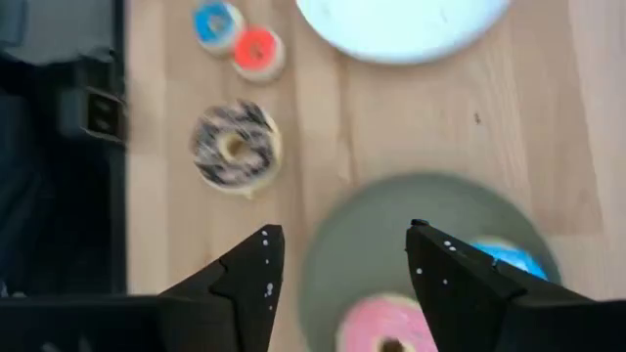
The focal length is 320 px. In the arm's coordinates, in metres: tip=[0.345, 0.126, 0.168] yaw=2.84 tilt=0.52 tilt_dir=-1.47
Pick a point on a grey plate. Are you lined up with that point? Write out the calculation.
Grey plate: pixel (391, 230)
Going straight down, the gripper lands at: (370, 220)
Gap right in the image ≈ 0.018 m
Gap up in the image ≈ -0.008 m
Image right, in the arm's axes = (cos(yaw), sin(yaw)) = (cos(2.84), sin(2.84)) = (-0.955, 0.297)
Image up, in the arm's axes = (-sin(yaw), cos(yaw)) = (-0.297, -0.955)
Move = gap right * image right + gap up * image up = 0.018 * (-0.955, 0.297) + (-0.008) * (-0.297, -0.955) = (-0.015, 0.013) m
New position = tip + move = (0.345, 0.126) + (-0.015, 0.013) = (0.330, 0.139) m
Distance to move = sqrt((-0.015)^2 + 0.013^2) = 0.01985 m
Lined up (within 0.02 m)? 0.01985 < 0.02, so yes
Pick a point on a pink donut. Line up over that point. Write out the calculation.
Pink donut: pixel (380, 334)
Going straight down, the gripper lands at: (370, 220)
Gap right in the image ≈ 0.007 m
Gap up in the image ≈ -0.084 m
Image right, in the arm's axes = (cos(yaw), sin(yaw)) = (cos(2.84), sin(2.84)) = (-0.955, 0.297)
Image up, in the arm's axes = (-sin(yaw), cos(yaw)) = (-0.297, -0.955)
Move = gap right * image right + gap up * image up = 0.007 * (-0.955, 0.297) + (-0.084) * (-0.297, -0.955) = (0.018, 0.082) m
New position = tip + move = (0.345, 0.126) + (0.018, 0.082) = (0.363, 0.208) m
Distance to move = sqrt(0.018^2 + 0.082^2) = 0.084 m
Lined up before the move (within 0.02 m)? 0.084 >= 0.02, so no
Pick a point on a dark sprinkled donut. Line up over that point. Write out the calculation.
Dark sprinkled donut: pixel (234, 147)
Going straight down, the gripper lands at: (370, 220)
Gap right in the image ≈ -0.113 m
Gap up in the image ≈ 0.062 m
Image right, in the arm's axes = (cos(yaw), sin(yaw)) = (cos(2.84), sin(2.84)) = (-0.955, 0.297)
Image up, in the arm's axes = (-sin(yaw), cos(yaw)) = (-0.297, -0.955)
Move = gap right * image right + gap up * image up = -0.113 * (-0.955, 0.297) + 0.062 * (-0.297, -0.955) = (0.090, -0.093) m
New position = tip + move = (0.345, 0.126) + (0.090, -0.093) = (0.435, 0.033) m
Distance to move = sqrt(0.090^2 + (-0.093)^2) = 0.129 m
Lined up before the move (within 0.02 m)? 0.129 >= 0.02, so no
